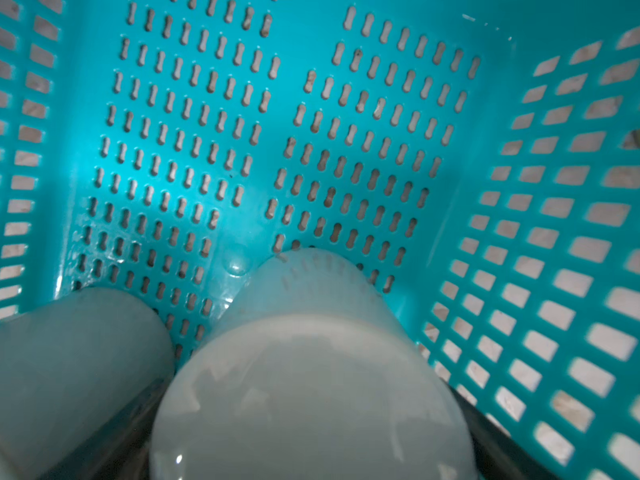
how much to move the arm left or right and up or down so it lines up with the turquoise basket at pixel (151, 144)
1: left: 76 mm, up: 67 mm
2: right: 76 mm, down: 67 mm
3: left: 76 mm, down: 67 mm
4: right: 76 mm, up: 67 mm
1

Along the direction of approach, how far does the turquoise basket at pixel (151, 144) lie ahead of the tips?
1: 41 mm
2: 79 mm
2

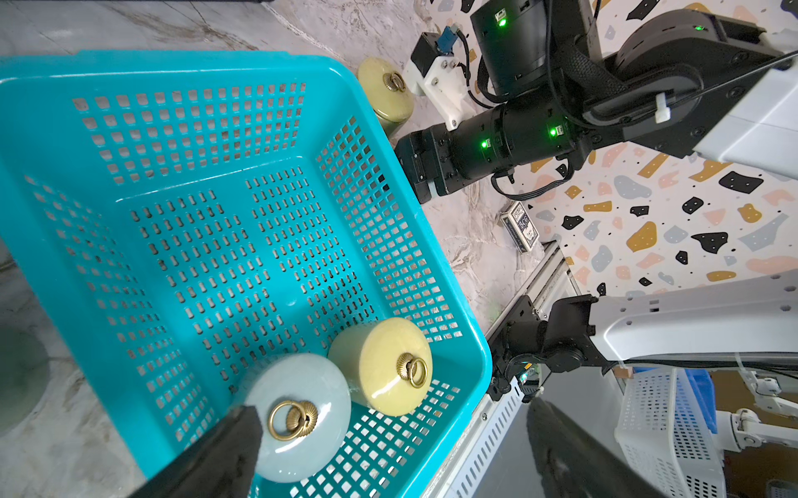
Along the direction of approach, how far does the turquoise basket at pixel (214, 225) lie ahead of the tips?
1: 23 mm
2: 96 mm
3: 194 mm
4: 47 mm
3

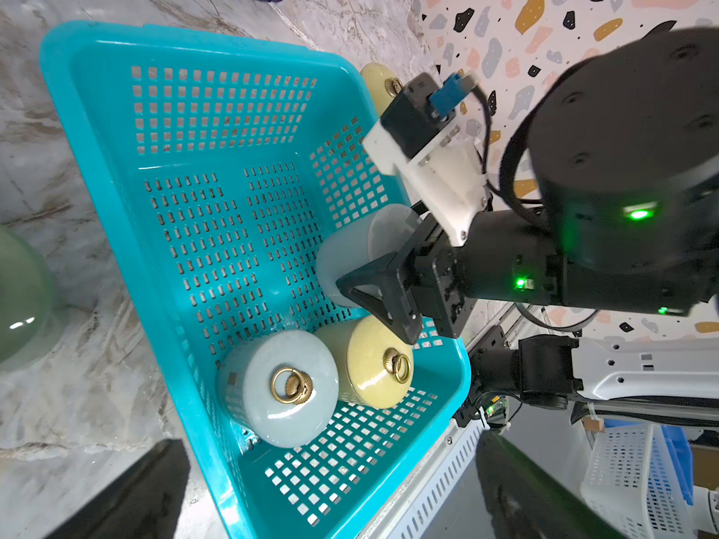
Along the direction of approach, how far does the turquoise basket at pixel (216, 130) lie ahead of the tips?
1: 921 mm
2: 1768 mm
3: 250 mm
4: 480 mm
3

